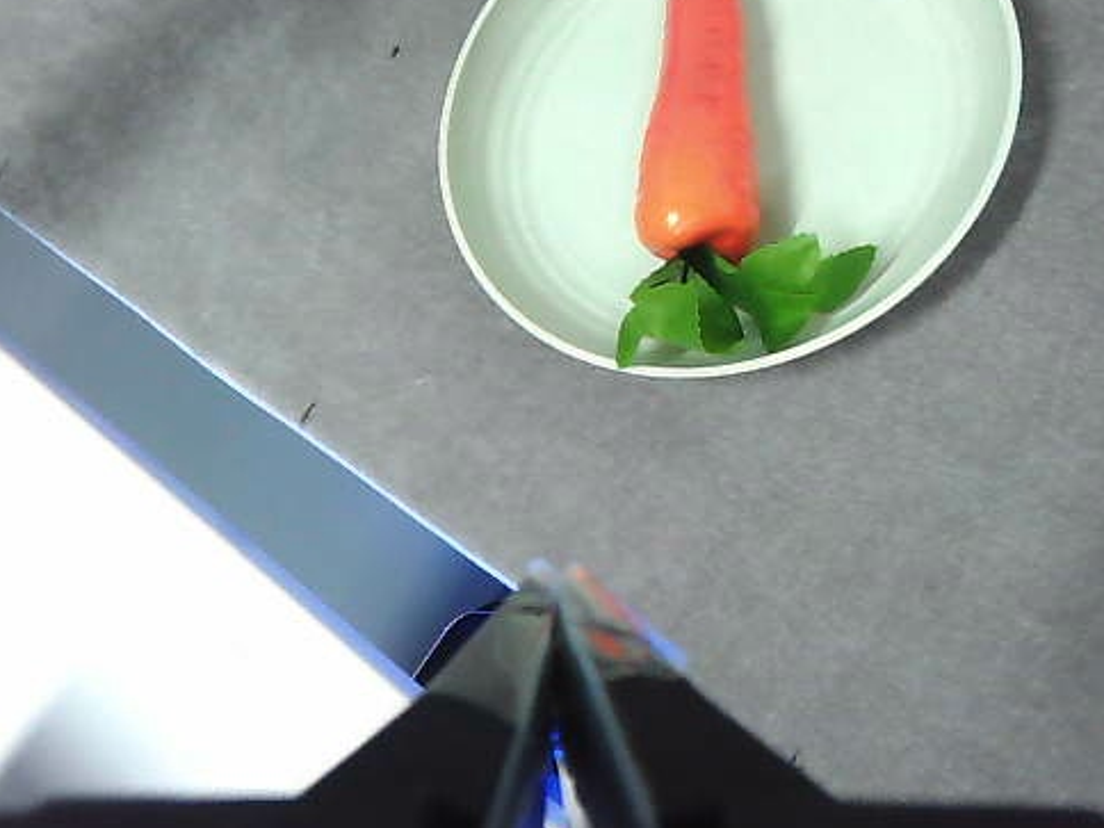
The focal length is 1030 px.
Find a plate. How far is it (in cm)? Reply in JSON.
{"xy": [877, 5], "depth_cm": 36.5}
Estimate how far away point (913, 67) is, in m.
0.355
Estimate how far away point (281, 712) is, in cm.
37.6
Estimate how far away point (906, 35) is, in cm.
35.8
